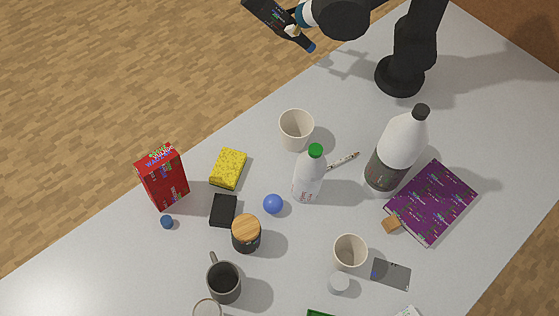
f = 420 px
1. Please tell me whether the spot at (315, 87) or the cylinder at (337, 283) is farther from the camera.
The spot at (315, 87)
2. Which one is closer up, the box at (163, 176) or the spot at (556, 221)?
The box at (163, 176)
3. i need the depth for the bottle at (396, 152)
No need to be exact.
84 cm
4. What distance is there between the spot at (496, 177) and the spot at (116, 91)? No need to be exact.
186 cm
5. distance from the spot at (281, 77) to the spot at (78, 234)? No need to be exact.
160 cm
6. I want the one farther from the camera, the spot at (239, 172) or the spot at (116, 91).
The spot at (116, 91)
